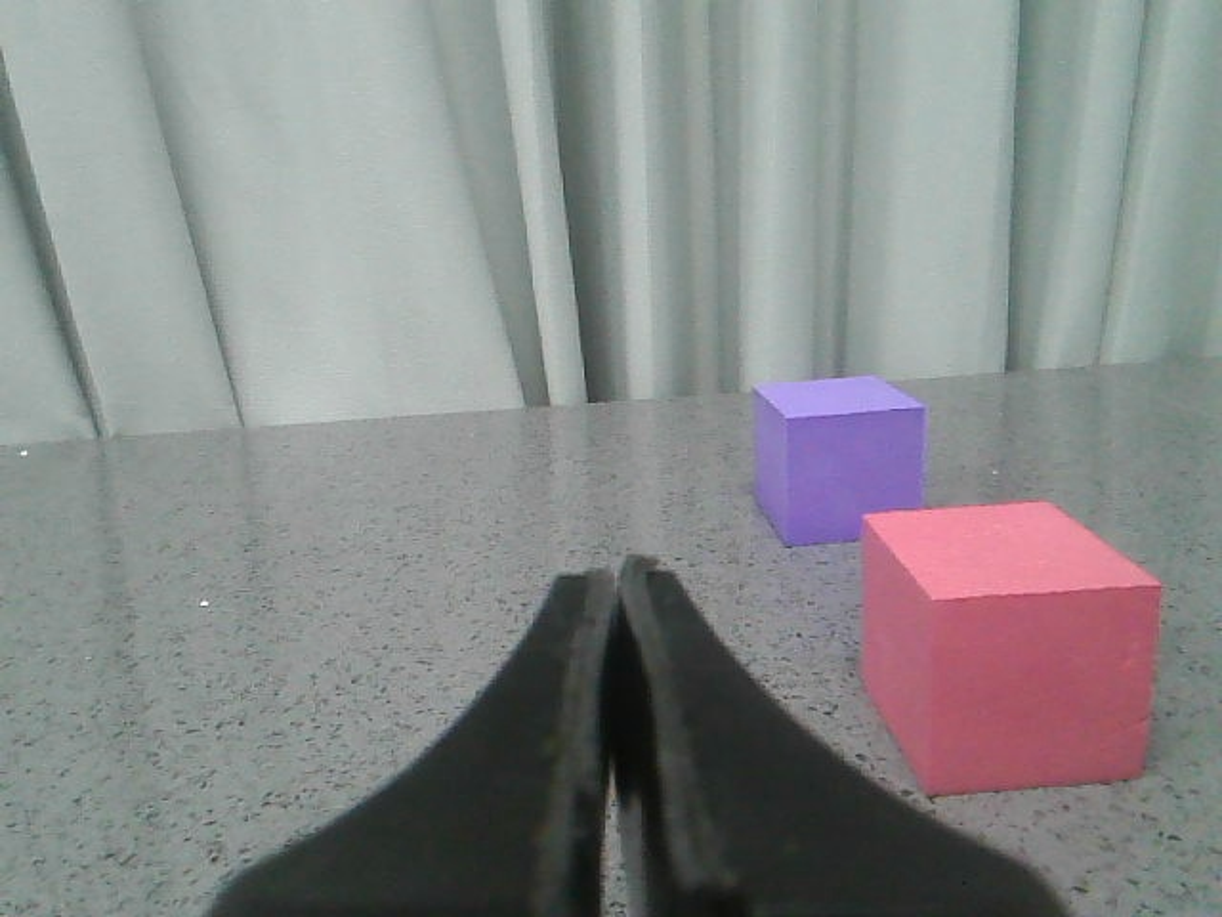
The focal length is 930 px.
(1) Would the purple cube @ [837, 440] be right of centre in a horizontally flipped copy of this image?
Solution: no
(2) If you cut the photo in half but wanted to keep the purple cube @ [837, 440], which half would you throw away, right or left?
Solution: left
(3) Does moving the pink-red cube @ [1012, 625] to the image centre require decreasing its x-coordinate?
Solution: yes
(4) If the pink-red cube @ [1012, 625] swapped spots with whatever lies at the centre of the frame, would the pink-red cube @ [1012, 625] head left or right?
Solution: left
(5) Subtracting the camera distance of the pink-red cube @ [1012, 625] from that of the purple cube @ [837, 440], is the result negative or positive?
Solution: positive
